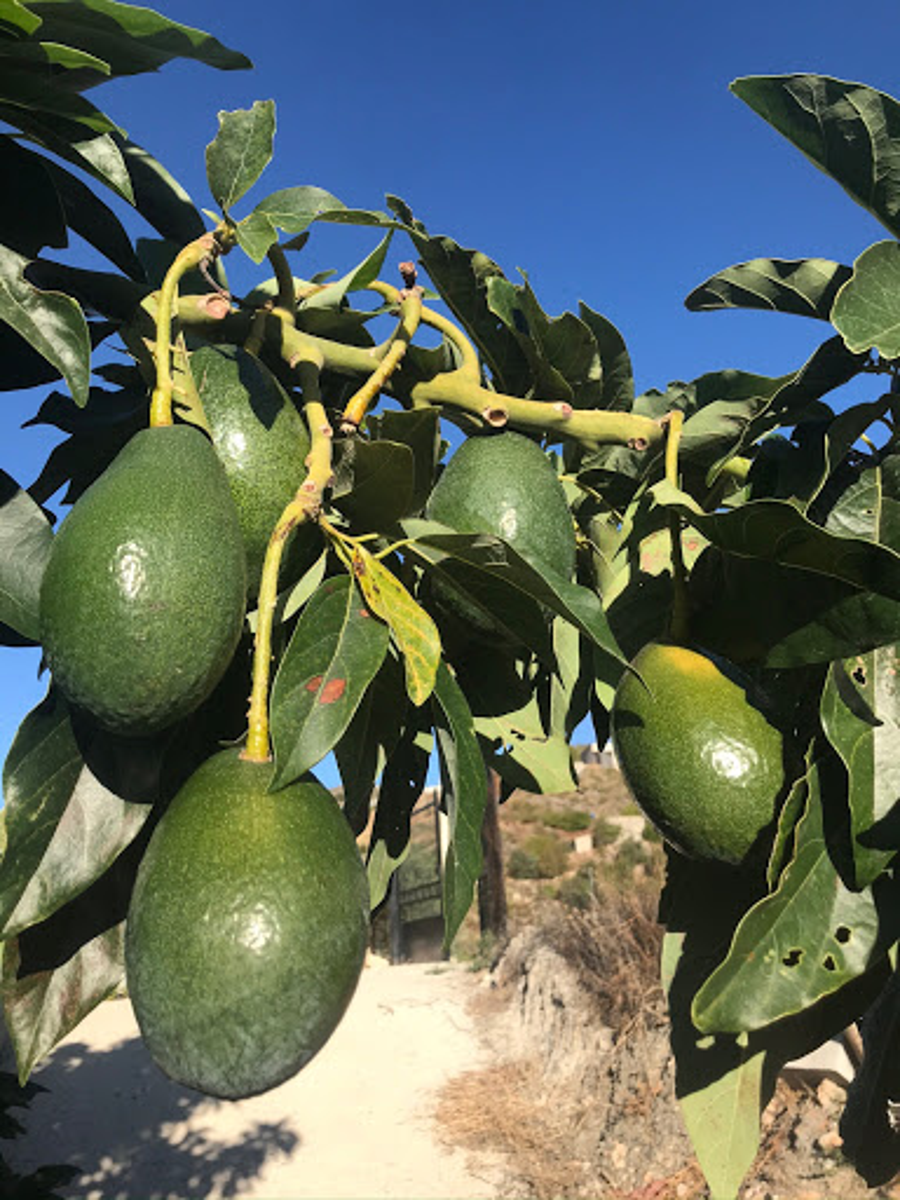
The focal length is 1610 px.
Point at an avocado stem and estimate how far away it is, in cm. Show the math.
Pixel: (446, 380)
Endpoints: (183, 305), (662, 441)
Size in the image = √((662 - 183)² + (441 - 305)²) = 498 px
Actual size ≈ 20.7 cm
Distance = focal length · actual size / size in the image = 1610 · 20.7 / 498 = 66.9 cm
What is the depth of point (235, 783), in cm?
53.7
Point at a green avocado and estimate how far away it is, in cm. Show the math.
Pixel: (244, 929)
Endpoints: (223, 1098), (266, 765)
Size in the image = √((266 - 223)² + (1098 - 765)²) = 336 px
Actual size ≈ 10.8 cm
Distance = focal length · actual size / size in the image = 1610 · 10.8 / 336 = 51.8 cm
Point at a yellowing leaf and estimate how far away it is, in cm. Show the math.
Pixel: (401, 622)
Endpoints: (362, 547), (432, 690)
Size in the image = √((432 - 362)² + (690 - 547)²) = 159 px
Actual size ≈ 5.5 cm
Distance = focal length · actual size / size in the image = 1610 · 5.5 / 159 = 55.7 cm
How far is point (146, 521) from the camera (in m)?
0.533
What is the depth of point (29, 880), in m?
0.557
